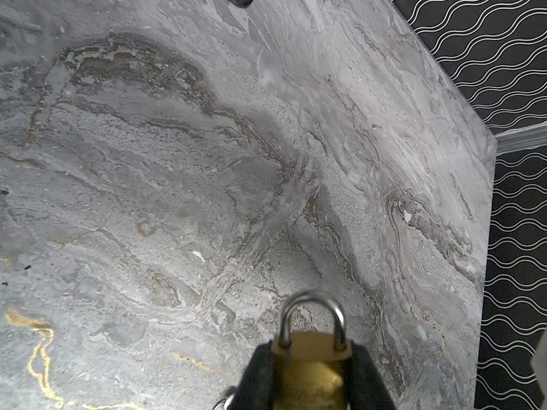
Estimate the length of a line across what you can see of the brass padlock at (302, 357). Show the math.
Actual size: about 2.2 cm
Edges: (274, 357), (349, 357)
Size in the image = 349 - 274 = 75 px
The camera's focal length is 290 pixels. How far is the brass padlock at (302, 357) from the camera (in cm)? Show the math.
Distance from the camera = focal length * actual size / size in the image = 290 * 2.2 / 75 = 8.5 cm
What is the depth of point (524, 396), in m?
0.535
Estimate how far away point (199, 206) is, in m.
0.276
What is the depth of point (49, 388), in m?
0.205
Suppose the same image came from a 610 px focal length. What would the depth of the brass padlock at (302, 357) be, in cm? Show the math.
Distance from the camera = focal length * actual size / size in the image = 610 * 2.2 / 75 = 17.9 cm
